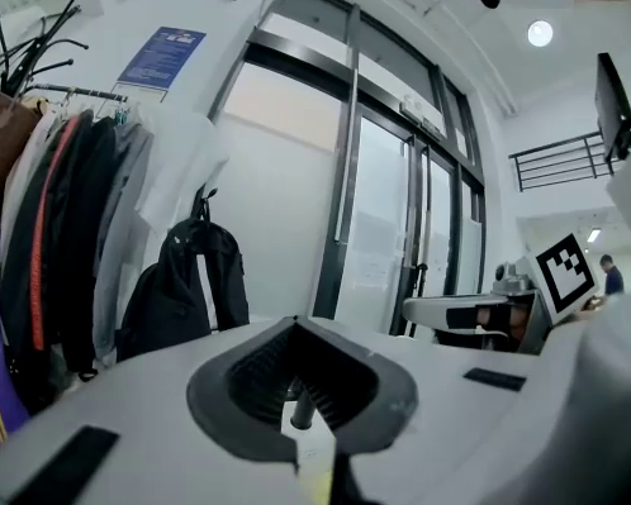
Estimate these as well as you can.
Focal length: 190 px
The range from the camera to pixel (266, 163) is 1.08 m.
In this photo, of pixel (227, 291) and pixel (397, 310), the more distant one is pixel (397, 310).
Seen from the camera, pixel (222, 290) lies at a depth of 0.50 m.
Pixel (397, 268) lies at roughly 1.57 m from the camera.
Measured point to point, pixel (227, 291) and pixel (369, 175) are 1.33 m apart.
